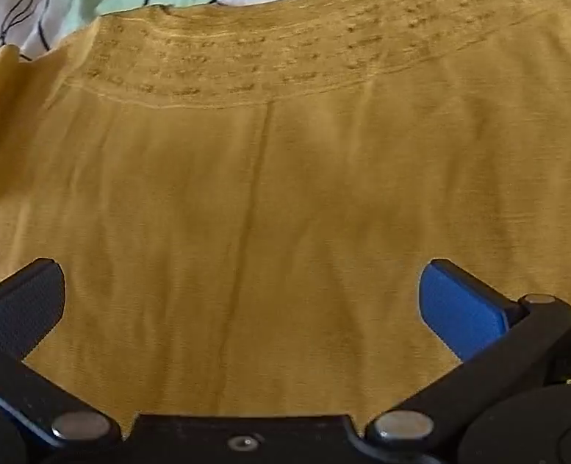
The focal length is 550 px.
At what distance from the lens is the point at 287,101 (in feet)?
0.806

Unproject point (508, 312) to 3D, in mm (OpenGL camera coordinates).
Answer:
(41, -16, -96)

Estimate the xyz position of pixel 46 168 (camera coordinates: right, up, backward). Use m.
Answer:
(-0.135, 0.033, -0.290)

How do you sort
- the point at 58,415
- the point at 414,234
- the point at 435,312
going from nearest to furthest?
1. the point at 58,415
2. the point at 435,312
3. the point at 414,234

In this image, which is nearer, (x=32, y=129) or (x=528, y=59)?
(x=528, y=59)

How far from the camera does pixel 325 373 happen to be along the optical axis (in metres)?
0.182

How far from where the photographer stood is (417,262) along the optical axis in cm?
18.9

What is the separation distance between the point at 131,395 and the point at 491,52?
20.5cm

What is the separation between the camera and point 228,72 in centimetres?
27.0

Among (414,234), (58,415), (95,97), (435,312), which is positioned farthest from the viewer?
(95,97)

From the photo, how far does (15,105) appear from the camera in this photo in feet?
1.120

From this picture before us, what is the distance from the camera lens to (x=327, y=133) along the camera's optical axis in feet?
0.749

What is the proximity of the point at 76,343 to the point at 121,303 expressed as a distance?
2.8 cm

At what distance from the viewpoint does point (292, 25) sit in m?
0.272

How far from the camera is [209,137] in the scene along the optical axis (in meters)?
0.252

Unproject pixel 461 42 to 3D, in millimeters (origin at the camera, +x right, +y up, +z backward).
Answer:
(80, 82, -226)

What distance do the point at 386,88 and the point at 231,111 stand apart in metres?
0.074

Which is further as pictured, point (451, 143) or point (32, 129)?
point (32, 129)

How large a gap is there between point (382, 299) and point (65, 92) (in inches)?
9.71

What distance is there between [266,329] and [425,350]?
5.8 cm

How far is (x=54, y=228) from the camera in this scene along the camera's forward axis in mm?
263

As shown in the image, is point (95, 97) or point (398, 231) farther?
point (95, 97)

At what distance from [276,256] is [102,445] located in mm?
155
